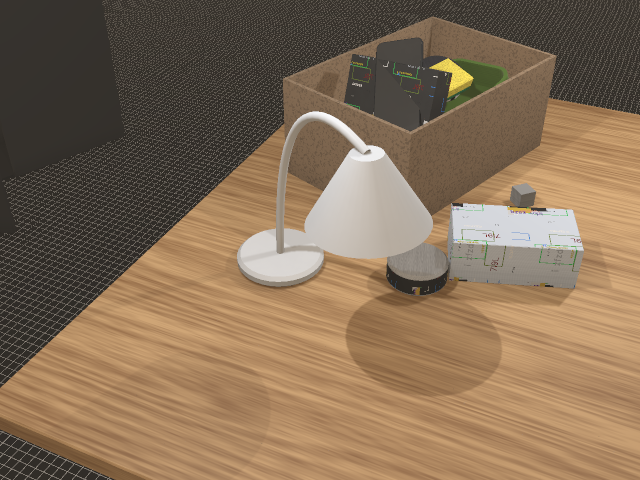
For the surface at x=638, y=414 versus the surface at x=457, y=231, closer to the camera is the surface at x=638, y=414.
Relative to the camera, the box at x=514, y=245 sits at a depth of 104cm.
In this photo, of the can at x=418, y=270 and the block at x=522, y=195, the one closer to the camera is the can.
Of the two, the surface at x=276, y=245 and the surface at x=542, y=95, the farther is the surface at x=542, y=95.
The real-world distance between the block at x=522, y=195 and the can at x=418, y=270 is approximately 27cm.
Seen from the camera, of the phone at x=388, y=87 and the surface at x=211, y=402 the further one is the phone at x=388, y=87.
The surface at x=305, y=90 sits 120cm from the camera.
